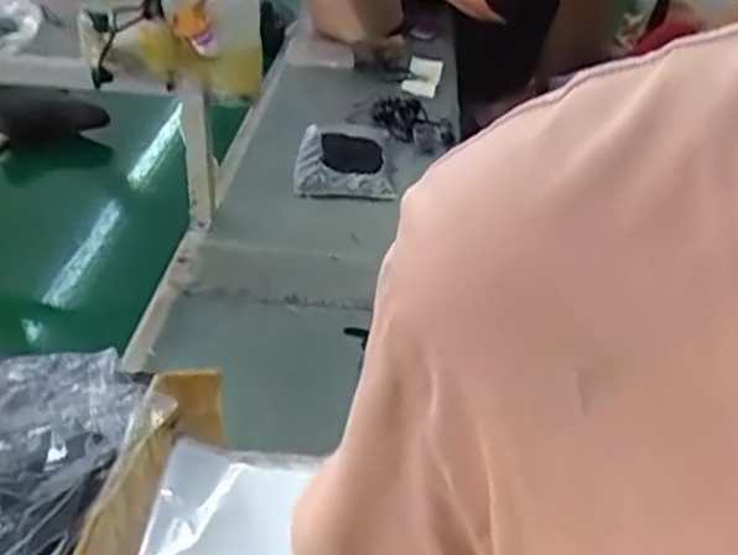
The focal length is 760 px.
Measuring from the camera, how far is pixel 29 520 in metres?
0.637

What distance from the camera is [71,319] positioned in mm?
1607

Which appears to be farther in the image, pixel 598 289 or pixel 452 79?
pixel 452 79

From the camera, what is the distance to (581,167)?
0.210 metres

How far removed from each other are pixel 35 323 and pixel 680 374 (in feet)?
5.156

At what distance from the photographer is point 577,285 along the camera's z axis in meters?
0.205

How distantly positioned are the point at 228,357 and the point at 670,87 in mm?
1036

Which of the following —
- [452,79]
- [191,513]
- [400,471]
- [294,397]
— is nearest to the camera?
[400,471]

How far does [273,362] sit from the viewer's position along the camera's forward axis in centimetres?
120.9

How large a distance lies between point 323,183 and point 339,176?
0.037 m

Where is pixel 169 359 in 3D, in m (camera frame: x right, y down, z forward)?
(-0.299, 0.123, 1.142)

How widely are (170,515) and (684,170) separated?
2.453 feet

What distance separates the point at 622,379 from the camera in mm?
203

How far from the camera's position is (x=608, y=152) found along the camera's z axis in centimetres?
20.9

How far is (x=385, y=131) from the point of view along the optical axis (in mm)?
1728

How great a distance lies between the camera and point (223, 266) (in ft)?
4.488

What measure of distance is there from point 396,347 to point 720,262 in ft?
0.352

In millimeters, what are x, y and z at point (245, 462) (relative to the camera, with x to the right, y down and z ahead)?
(-145, 218, 897)

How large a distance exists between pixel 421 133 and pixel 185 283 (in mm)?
676

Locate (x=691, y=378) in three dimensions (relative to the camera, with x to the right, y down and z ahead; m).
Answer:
(0.082, 0.026, 0.195)

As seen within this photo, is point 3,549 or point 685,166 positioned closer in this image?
point 685,166

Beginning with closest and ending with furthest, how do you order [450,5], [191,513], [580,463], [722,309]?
[722,309]
[580,463]
[191,513]
[450,5]

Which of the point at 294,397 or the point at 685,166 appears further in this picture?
the point at 294,397
